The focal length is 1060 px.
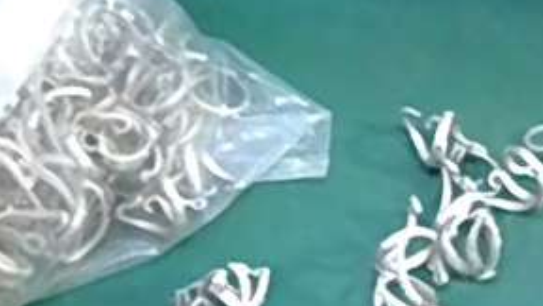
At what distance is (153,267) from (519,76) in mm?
163

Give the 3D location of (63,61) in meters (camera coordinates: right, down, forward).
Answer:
(-0.071, -0.031, 0.364)

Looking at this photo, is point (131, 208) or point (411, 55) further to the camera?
point (411, 55)

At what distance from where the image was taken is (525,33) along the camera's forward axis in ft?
1.405

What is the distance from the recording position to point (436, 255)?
0.350 metres

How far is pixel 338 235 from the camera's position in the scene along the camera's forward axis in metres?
0.369

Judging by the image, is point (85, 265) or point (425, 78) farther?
point (425, 78)

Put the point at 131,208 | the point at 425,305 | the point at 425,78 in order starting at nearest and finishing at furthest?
the point at 425,305 → the point at 131,208 → the point at 425,78

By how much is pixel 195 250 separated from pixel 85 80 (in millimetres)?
70

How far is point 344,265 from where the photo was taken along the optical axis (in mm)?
360

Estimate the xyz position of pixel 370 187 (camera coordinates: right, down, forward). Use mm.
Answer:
(36, 13, 380)

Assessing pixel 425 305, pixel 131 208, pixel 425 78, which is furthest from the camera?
pixel 425 78

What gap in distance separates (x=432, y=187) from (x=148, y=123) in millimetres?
104

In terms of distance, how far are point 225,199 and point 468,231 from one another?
3.39 inches

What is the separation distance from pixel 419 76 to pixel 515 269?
0.096 m

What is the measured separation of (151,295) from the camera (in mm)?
356

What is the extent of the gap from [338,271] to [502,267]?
2.18 inches

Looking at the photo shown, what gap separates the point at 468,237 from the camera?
35.4 centimetres

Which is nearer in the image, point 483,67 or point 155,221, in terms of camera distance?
point 155,221

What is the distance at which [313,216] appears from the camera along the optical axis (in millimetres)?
374

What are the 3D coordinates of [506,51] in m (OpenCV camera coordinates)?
(0.095, -0.041, 0.423)

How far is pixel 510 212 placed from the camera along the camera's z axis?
36.7 centimetres

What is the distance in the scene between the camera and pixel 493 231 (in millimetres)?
360
